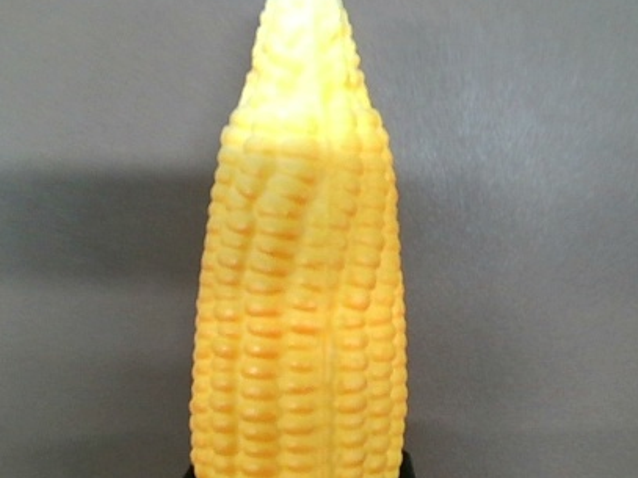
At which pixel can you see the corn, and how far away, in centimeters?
(295,307), 12.0 centimeters

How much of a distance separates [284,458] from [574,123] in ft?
0.357

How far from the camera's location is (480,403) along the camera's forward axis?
0.162m

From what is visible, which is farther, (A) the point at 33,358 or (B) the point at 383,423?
(A) the point at 33,358

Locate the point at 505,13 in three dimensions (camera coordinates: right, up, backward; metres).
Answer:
(0.047, 0.056, -0.152)

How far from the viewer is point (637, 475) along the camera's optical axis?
16.4 cm

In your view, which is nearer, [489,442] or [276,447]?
[276,447]

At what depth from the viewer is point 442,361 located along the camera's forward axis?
0.161 m

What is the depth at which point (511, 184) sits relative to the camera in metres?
0.156

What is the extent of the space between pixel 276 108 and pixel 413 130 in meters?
0.046

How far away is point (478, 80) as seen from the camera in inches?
6.04

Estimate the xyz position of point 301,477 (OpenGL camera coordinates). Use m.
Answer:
(-0.003, -0.048, -0.121)

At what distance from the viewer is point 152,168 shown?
0.157 m

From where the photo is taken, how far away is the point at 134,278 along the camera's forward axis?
16.0 cm

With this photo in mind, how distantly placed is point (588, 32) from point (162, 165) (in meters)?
0.113

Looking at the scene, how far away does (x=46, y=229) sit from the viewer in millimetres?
159

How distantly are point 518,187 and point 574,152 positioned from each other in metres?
0.017
